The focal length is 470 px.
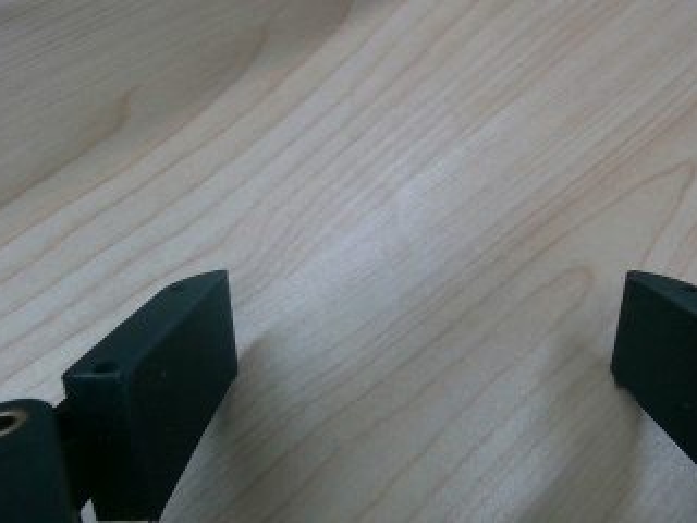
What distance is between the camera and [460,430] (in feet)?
0.41

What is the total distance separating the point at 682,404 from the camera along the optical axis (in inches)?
3.15

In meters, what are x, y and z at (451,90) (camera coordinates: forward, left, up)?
(0.190, -0.042, 0.070)

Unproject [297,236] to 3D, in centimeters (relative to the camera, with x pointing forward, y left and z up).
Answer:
(16.0, 1.7, 0.8)

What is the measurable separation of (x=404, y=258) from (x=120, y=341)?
96 millimetres

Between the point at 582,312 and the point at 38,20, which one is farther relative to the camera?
the point at 38,20

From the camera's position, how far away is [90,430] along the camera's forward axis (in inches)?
2.57

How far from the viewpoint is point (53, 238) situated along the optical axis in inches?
6.52

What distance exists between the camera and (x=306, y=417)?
0.13 meters

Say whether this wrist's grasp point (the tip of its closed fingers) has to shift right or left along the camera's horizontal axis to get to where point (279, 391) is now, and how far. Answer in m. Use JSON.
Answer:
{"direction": "left", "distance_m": 0.036}

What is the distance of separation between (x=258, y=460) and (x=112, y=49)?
0.623 ft

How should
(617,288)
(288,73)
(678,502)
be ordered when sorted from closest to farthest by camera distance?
(678,502), (617,288), (288,73)

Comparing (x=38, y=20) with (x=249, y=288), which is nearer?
(x=249, y=288)

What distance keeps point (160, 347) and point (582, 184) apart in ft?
0.49

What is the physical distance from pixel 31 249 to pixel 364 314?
113 millimetres

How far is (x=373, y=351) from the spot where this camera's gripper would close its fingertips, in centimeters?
3.3

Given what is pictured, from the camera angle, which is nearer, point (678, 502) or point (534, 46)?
point (678, 502)

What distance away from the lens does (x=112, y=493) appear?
0.07 metres

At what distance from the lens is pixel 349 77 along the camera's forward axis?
7.77 inches

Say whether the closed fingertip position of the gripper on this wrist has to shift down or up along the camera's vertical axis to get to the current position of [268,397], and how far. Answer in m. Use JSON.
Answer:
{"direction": "down", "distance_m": 0.028}

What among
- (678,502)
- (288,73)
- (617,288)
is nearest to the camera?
(678,502)

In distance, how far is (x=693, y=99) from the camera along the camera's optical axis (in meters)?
0.18

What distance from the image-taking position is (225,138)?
184 millimetres

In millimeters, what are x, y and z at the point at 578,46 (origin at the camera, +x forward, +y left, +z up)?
(200, -101, 94)

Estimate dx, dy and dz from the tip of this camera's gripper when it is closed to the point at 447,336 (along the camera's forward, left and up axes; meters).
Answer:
(0.026, -0.011, -0.015)

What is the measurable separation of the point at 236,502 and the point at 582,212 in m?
0.14

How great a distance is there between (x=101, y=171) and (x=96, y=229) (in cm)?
2.7
